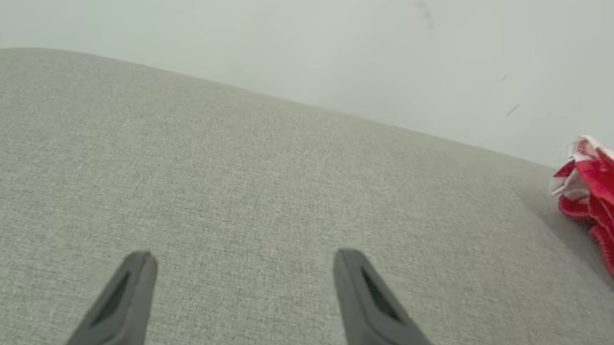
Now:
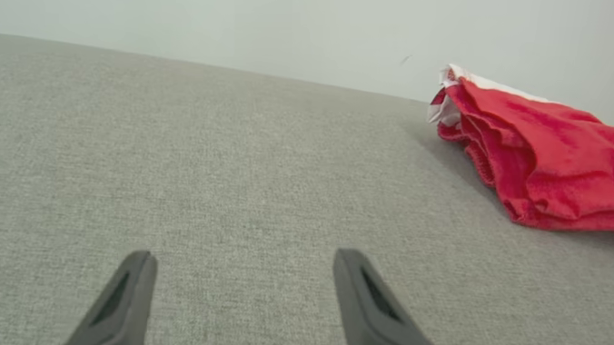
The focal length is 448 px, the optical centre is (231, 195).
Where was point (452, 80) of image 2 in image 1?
[584, 154]
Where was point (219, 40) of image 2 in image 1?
[316, 77]
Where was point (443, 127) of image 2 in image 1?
[566, 201]
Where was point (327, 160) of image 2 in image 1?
[442, 229]
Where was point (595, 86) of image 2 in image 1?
out of view
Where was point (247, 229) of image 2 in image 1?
hidden
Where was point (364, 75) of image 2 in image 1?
[464, 125]
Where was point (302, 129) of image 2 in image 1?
[413, 190]
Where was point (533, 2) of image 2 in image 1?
out of view
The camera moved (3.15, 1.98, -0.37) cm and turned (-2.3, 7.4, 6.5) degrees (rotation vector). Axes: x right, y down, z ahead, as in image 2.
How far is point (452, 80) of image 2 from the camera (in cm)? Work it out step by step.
In image 1: (584, 154)
Lens distortion: too large to triangulate
Depth ~ 31.9 cm
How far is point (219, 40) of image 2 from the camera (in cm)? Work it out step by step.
In image 1: (316, 77)
Lens distortion: small
Corrected for the turn = (316, 77) rotated by (2.3, -7.4, -6.5) degrees = (243, 54)
Parallax in x = 243 - 219 = 24 px
Pixels from centre = 243 - 231 = 12 px
Depth = (focal length * move right - pixels from centre * move ahead) / parallax = (448 * 3.15 - 12 * (-0.37)) / 24 = (1411.2 - (-4.44)) / 24 = 1415.64 / 24 = 59.0 cm
